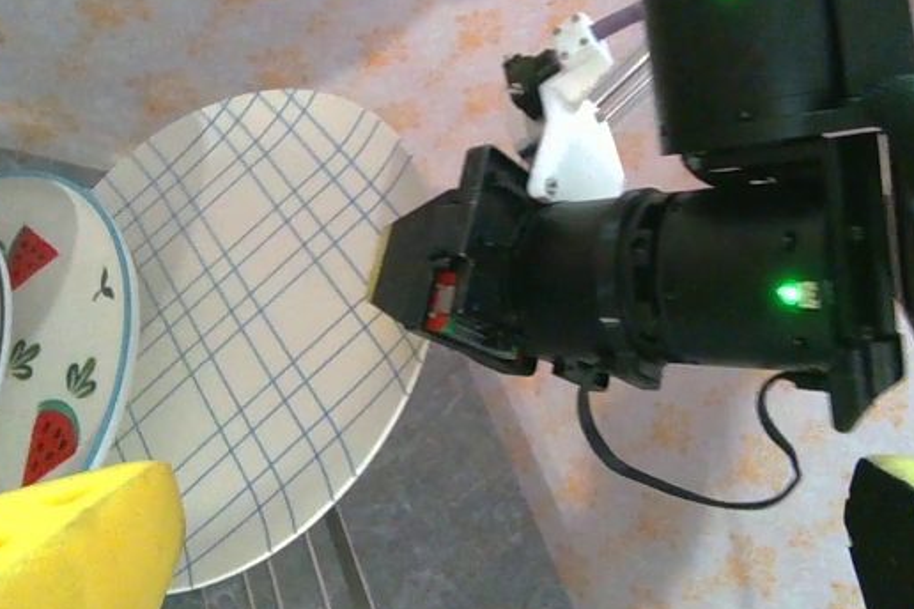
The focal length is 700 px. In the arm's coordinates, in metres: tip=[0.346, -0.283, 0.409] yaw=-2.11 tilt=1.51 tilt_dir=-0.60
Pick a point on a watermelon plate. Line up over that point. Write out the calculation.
Watermelon plate: pixel (52, 344)
Where the gripper would land: below the picture
Gap right in the picture: about -0.064 m
Gap up in the picture: about 0.182 m
Picture right, in the arm's axes = (cos(yaw), sin(yaw)) = (cos(-2.11), sin(-2.11)) = (-0.513, -0.858)
Picture up, in the arm's axes = (-sin(yaw), cos(yaw)) = (0.858, -0.513)
Move = gap right * picture right + gap up * picture up = -0.064 * (-0.513, -0.858) + 0.182 * (0.858, -0.513) = (0.189, -0.038) m
Target = tip + move = (0.346, -0.283) + (0.189, -0.038) = (0.535, -0.321) m
Distance to move = sqrt(0.189^2 + (-0.038)^2) = 0.193 m
Lined up already (within 0.02 m)? 0.193 >= 0.02, so no
